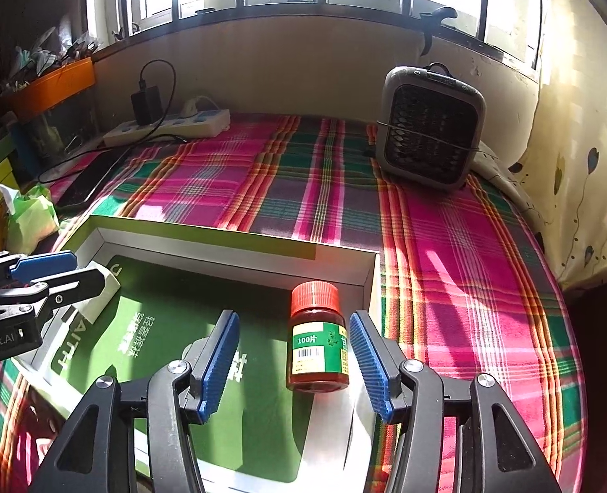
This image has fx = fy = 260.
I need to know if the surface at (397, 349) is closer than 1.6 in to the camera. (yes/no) no
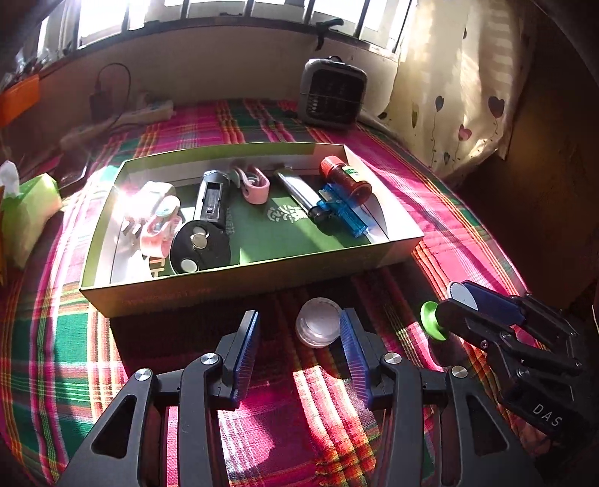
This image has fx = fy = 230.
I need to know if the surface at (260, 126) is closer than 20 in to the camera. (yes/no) yes
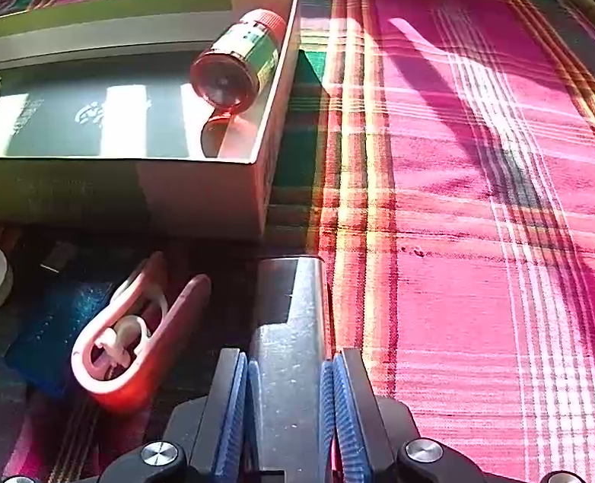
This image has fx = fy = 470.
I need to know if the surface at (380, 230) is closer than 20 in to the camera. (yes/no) yes
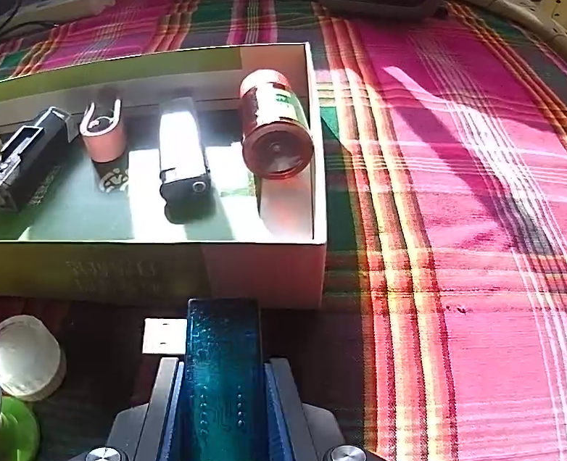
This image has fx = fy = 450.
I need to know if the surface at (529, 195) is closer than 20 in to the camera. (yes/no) yes
